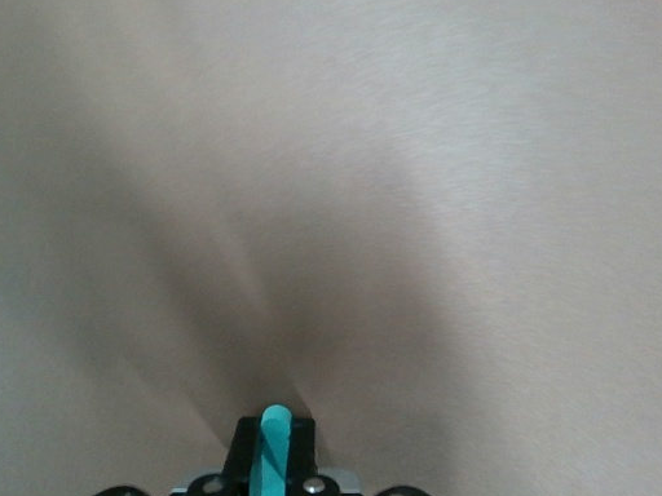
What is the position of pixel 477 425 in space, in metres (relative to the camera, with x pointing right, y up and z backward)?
(0.045, -0.055, -0.155)

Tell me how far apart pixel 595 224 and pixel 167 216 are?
0.125 meters

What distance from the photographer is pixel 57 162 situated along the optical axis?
0.149 metres

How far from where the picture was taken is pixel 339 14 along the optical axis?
0.141m

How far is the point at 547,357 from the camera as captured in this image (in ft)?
0.496

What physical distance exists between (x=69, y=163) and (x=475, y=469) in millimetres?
157

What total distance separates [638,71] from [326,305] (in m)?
0.108

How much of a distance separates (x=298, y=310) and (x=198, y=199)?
4.5 centimetres

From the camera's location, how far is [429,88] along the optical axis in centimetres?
14.3

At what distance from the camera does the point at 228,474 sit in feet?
0.401

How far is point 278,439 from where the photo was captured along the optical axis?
149 millimetres

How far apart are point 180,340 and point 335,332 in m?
0.049

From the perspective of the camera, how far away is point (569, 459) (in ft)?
0.508

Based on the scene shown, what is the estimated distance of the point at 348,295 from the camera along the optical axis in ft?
0.495

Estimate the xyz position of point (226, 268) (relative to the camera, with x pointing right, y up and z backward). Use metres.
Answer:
(-0.032, -0.006, -0.151)

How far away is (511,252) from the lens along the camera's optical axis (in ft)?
0.485

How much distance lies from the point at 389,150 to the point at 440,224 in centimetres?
2.6

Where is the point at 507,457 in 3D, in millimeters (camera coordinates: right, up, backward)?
(54, -65, -156)
